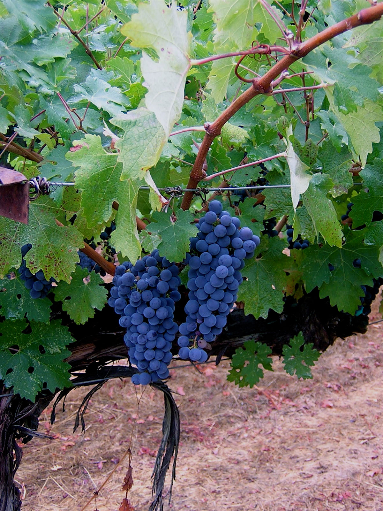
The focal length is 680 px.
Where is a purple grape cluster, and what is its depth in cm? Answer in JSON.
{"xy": [213, 278], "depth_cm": 82.7}
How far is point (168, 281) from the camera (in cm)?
87.2
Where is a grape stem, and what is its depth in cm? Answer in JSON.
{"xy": [245, 165], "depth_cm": 82.2}
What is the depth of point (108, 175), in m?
0.782
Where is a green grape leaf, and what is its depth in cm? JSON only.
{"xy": [106, 192], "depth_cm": 78.7}
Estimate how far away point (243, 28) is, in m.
0.800
